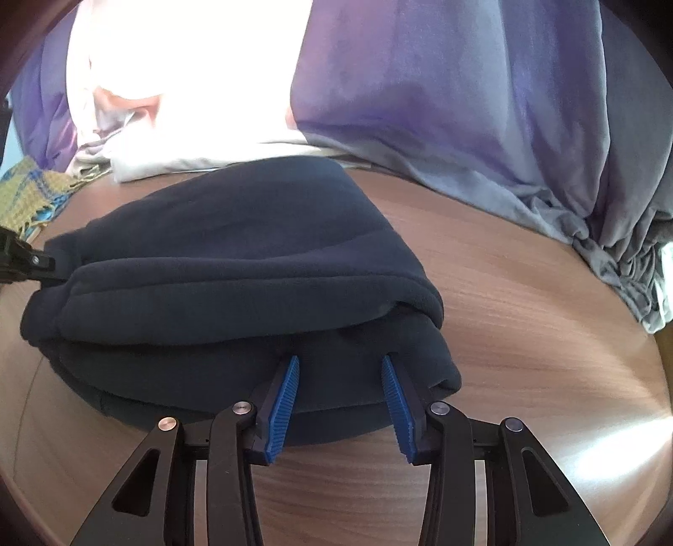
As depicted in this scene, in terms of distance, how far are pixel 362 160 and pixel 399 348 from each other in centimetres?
30.5

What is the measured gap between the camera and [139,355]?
105 mm

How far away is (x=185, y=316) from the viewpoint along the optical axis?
95mm

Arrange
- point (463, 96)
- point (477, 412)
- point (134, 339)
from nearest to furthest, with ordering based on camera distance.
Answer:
point (134, 339) → point (477, 412) → point (463, 96)

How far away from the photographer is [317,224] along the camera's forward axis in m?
0.141

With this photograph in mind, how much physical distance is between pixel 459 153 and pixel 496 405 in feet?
1.059

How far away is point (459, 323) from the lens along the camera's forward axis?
19.4 centimetres

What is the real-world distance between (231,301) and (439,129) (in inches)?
12.69

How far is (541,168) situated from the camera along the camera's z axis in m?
0.292

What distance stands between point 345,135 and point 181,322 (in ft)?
1.047

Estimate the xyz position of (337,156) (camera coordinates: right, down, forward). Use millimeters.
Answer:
(-4, -181, 333)

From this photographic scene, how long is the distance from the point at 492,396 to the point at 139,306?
226 millimetres

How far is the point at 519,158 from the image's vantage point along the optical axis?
28.6 centimetres

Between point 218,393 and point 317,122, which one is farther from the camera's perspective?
point 317,122

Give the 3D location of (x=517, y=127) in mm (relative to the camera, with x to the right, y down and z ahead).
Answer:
(259, -230, 256)

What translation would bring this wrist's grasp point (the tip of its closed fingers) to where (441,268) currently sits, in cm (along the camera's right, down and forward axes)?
(9.5, -5.2, 10.3)

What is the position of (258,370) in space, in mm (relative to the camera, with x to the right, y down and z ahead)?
(-39, 41, 113)

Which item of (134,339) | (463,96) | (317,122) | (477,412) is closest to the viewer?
(134,339)

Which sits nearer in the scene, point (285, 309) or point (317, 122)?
point (285, 309)

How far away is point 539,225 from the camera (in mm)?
305

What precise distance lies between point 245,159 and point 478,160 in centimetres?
33.1

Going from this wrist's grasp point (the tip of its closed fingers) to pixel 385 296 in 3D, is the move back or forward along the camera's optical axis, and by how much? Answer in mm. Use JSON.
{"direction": "back", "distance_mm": 19}

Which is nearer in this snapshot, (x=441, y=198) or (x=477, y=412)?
(x=477, y=412)

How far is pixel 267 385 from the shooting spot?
8.7 cm

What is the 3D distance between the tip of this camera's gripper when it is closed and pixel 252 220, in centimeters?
9.0

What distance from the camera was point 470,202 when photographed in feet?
1.049

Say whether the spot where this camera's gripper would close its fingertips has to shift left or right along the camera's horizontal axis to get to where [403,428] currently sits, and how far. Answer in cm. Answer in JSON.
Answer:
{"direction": "right", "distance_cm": 1.9}
